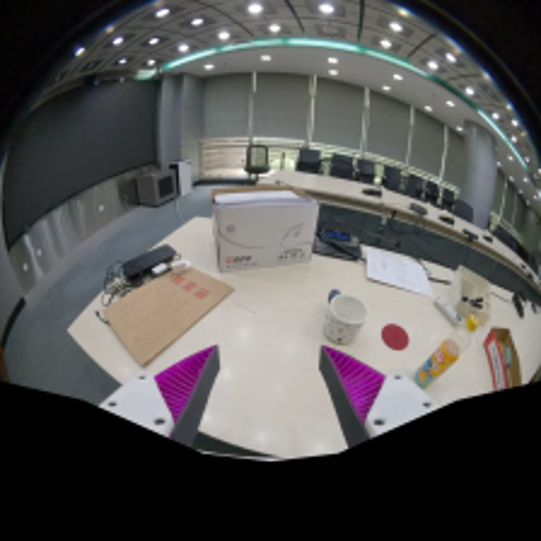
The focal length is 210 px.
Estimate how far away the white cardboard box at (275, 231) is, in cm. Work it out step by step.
Real span ≈ 32.1 cm
Endpoints: (213, 231), (315, 231)
Span in pixels = 315 − 213 = 102 px
Distance = focal length × real span ÷ span in pixels = 210 × 32.1 ÷ 102 = 66.1 cm
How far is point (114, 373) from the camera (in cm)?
34.2
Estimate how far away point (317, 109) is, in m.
3.855
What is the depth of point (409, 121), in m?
3.450
